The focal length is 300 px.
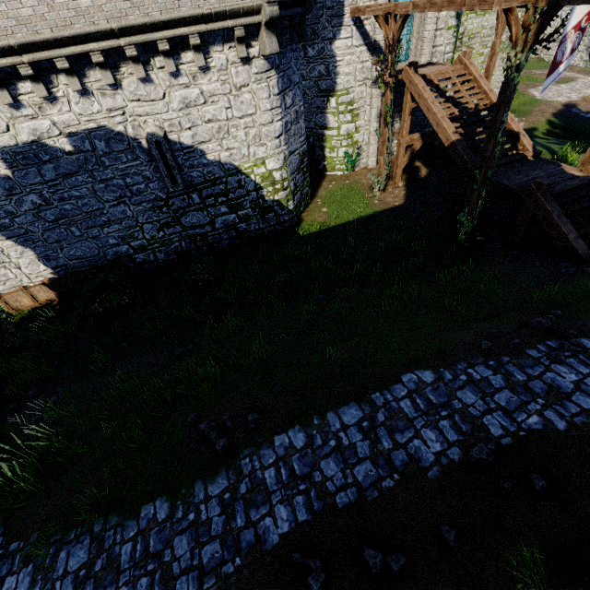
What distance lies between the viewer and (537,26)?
7.51 m

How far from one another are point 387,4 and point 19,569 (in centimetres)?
2029

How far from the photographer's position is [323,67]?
619 inches

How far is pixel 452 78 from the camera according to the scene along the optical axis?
1407 centimetres

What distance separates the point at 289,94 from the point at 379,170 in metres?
5.85

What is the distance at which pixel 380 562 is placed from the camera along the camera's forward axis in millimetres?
3996

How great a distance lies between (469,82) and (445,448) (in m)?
16.9

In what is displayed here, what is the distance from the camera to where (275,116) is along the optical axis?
1212cm

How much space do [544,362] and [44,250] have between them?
54.9 feet

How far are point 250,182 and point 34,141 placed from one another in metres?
7.58

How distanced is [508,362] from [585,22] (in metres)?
9.38

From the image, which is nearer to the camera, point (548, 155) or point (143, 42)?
point (143, 42)

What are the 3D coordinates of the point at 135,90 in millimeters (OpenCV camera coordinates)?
(-5412, -6949, 10039)

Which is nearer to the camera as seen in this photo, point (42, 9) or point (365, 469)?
point (365, 469)

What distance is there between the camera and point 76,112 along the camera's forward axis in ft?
32.3

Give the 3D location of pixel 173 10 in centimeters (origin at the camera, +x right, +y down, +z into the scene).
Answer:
(-362, -850, 881)

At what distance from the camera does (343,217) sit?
15672mm

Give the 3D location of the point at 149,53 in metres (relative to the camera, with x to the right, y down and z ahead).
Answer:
(-4.72, -7.83, 9.59)

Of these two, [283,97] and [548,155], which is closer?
[283,97]

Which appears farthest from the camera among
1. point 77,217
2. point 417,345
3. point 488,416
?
point 77,217

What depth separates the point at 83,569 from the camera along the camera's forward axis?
17.2ft

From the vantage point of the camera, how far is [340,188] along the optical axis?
18.0 metres

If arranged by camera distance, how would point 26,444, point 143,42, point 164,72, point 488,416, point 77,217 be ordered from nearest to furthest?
point 488,416 → point 26,444 → point 143,42 → point 164,72 → point 77,217
